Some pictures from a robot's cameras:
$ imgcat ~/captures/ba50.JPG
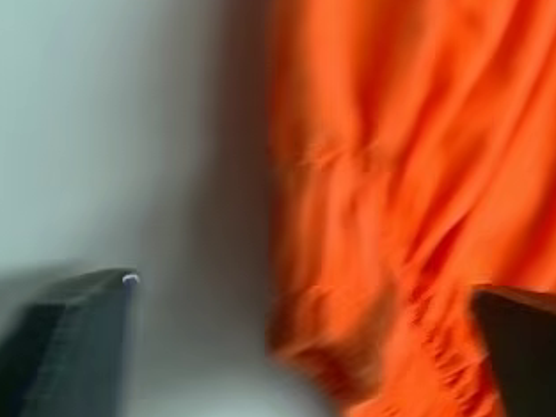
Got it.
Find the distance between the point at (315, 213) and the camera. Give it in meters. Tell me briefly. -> The scene depth at the point at (315, 213) is 0.097 meters.
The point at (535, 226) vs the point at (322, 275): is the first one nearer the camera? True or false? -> false
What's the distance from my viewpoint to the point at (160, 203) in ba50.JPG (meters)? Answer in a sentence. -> From the look of it, the point at (160, 203) in ba50.JPG is 0.113 meters from the camera.
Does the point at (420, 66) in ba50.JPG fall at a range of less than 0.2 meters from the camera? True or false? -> true
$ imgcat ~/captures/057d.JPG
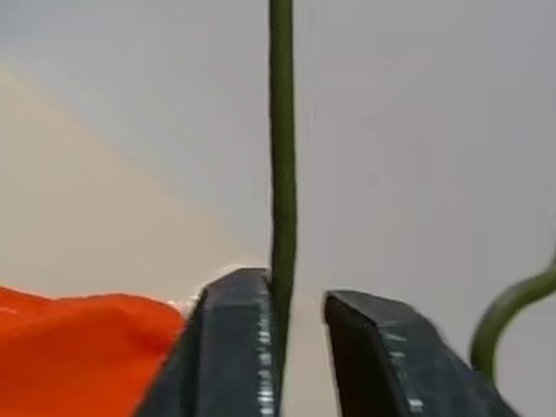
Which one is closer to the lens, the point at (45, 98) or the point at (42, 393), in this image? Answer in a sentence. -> Checking the point at (45, 98) against the point at (42, 393), the one with less depth is the point at (42, 393).
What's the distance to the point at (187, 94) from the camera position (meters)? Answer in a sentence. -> The photo places the point at (187, 94) at a depth of 0.770 meters.
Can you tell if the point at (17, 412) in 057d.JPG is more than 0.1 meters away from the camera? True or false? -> true
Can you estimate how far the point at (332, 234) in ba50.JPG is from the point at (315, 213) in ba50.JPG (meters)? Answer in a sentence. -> The distance separating the point at (315, 213) in ba50.JPG and the point at (332, 234) in ba50.JPG is roughly 0.004 meters.
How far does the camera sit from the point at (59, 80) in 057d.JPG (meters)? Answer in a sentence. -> The camera is separated from the point at (59, 80) in 057d.JPG by 0.826 meters.
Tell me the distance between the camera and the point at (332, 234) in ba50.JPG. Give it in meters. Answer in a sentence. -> Measured from the camera, the point at (332, 234) in ba50.JPG is 0.098 meters away.
